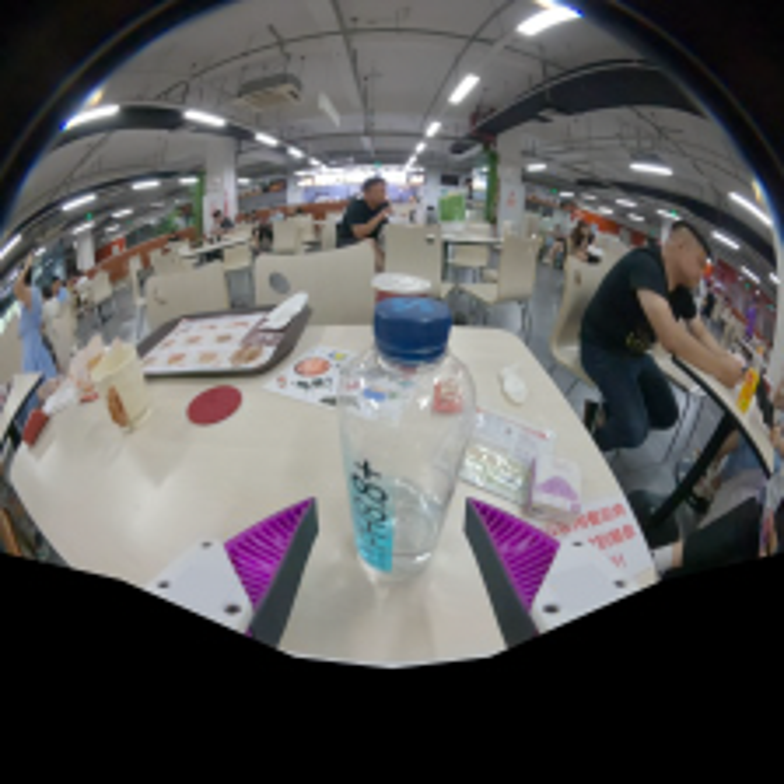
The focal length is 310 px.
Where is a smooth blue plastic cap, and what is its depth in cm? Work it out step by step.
Location: (414, 327)
Endpoints: (376, 332), (449, 332)
Apparent size = 449 - 376 = 73 px
Actual size ~ 2.9 cm
Depth = focal length * actual size / apparent size = 310 * 2.9 / 73 = 12.3 cm
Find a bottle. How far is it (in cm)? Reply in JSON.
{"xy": [400, 428], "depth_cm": 12.2}
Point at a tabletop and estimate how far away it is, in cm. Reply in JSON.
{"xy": [211, 474], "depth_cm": 28.9}
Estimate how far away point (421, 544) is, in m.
0.180
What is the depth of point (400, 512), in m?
0.152
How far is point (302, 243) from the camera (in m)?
3.569
